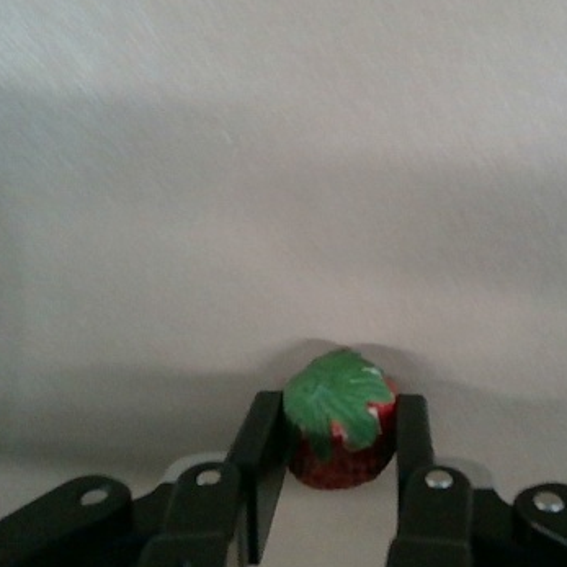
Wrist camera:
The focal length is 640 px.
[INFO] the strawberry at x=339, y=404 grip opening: 2.5 centimeters.
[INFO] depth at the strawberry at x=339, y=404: 14.5 centimeters.
